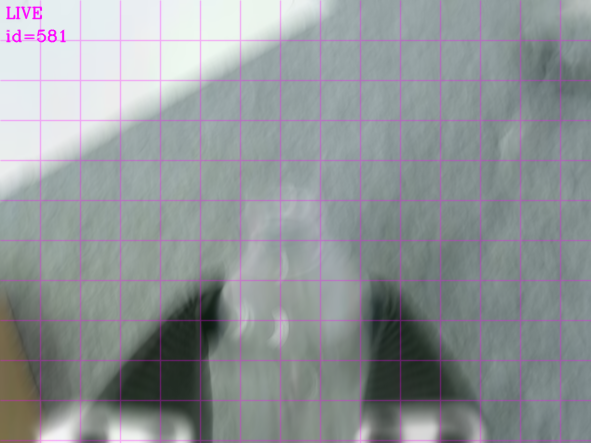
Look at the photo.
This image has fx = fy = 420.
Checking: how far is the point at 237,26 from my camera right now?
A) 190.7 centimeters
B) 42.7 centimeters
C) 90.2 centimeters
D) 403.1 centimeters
B) 42.7 centimeters
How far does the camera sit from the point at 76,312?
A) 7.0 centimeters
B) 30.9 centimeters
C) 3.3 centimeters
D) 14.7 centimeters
B) 30.9 centimeters
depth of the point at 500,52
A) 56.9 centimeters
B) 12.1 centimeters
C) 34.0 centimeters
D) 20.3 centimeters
C) 34.0 centimeters
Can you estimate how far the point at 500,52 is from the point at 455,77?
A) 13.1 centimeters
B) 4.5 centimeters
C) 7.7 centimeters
B) 4.5 centimeters
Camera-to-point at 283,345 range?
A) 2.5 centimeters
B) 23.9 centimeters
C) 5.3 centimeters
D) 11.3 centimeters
D) 11.3 centimeters
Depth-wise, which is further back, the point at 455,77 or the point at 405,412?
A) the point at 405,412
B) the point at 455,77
B) the point at 455,77
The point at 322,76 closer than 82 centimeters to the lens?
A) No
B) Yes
B) Yes
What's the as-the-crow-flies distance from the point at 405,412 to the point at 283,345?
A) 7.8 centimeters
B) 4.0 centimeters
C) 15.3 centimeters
B) 4.0 centimeters
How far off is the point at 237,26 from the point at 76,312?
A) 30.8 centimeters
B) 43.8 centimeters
A) 30.8 centimeters
